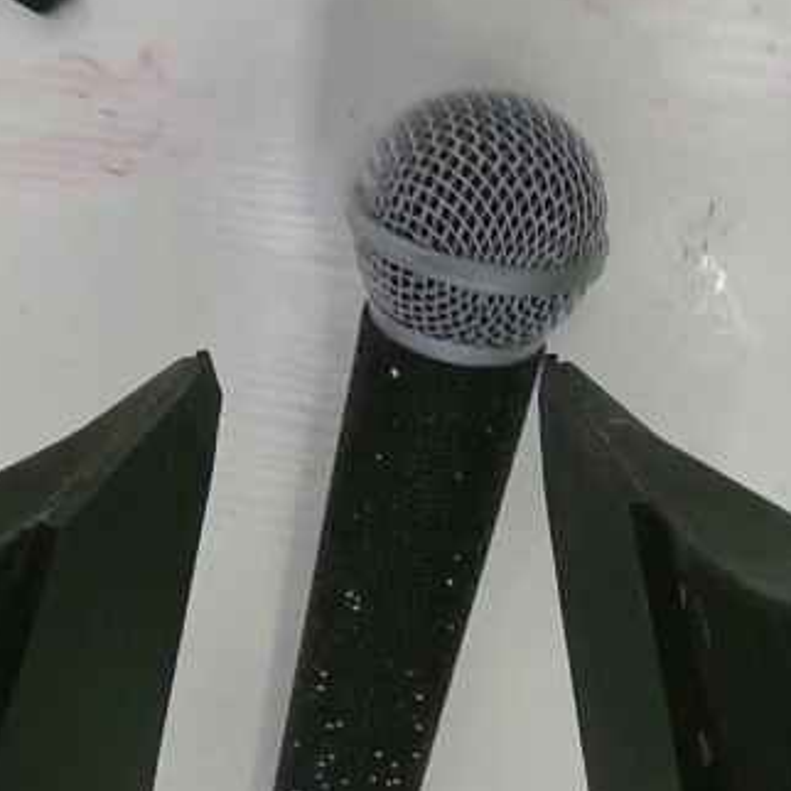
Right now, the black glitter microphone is 3.5 cm from the gripper tips.
